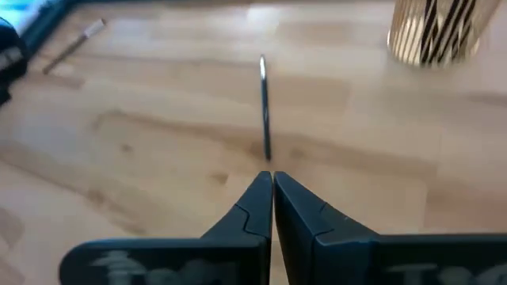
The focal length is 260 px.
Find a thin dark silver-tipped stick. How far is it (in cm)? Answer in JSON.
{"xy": [97, 26], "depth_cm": 50.3}
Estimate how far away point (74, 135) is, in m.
0.378
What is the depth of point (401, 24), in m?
0.244
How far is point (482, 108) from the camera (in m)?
0.194
